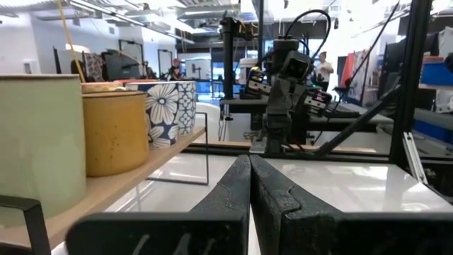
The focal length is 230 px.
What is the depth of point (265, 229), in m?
0.077
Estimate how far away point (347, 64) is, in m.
4.471
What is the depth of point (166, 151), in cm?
37.2
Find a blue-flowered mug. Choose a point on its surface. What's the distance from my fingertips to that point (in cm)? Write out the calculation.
Where the fingertips would meet: at (249, 170), depth ≈ 11.0 cm
Blue-flowered mug: at (163, 94), depth ≈ 35.6 cm
Ahead = object depth − fingertip depth = 35.6 − 11.0 = 24.6 cm
Right of the fingertips ≈ -11.1 cm
Down from the fingertips ≈ -7.4 cm
Total distance = √(ahead² + right² + down²) = √(24.6² + (-11.1)² + (-7.4)²) = 28.0 cm
